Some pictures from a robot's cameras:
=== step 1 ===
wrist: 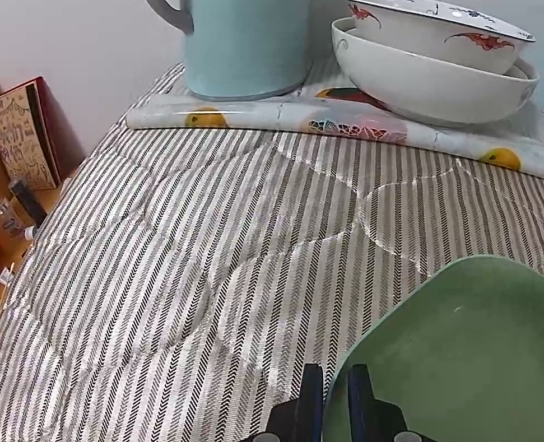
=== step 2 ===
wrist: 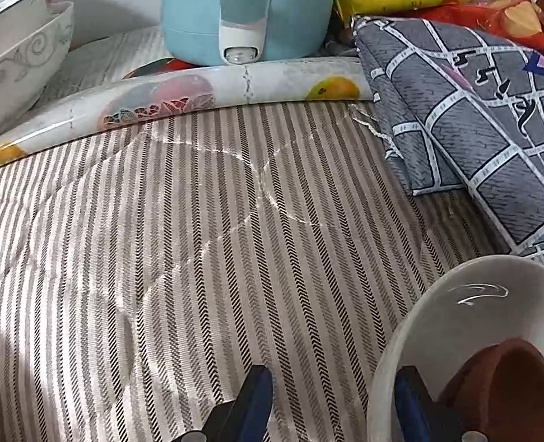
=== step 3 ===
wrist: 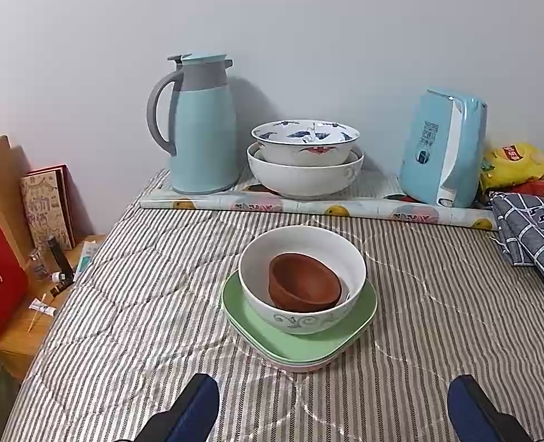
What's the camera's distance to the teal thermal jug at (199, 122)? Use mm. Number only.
536
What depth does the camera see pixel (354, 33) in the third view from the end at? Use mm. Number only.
270
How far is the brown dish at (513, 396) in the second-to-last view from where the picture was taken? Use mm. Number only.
98
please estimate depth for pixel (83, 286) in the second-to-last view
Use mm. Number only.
159
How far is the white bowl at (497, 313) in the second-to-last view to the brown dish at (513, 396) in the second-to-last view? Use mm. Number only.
37
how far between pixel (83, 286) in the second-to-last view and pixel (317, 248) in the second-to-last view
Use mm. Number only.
125
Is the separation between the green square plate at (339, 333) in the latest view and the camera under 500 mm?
yes
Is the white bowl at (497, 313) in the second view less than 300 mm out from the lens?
yes
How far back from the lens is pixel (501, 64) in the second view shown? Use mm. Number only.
198
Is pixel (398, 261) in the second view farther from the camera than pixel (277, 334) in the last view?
no
